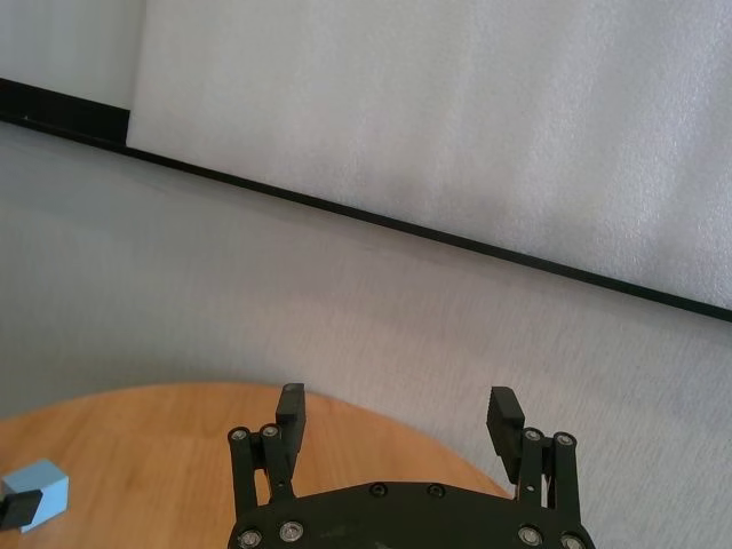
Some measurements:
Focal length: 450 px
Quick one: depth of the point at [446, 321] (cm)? Seen from the camera, the point at [446, 321] lies at a depth of 53.2 cm.
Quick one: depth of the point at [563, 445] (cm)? Seen from the camera, the point at [563, 445] lies at a depth of 13.7 cm.
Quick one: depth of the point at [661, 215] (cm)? Seen from the camera, the point at [661, 215] lies at a depth of 42.9 cm.
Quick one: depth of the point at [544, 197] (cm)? Seen from the camera, the point at [544, 197] lies at a depth of 45.6 cm.
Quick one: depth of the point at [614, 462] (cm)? Seen from the camera, the point at [614, 462] lies at a depth of 51.1 cm.
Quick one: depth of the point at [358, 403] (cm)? Seen from the camera, the point at [358, 403] lies at a depth of 58.6 cm.
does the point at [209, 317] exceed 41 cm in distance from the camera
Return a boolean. True
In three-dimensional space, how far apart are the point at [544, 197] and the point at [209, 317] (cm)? As the crow flies, the point at [544, 197] to the point at [209, 317] is 45.2 cm.
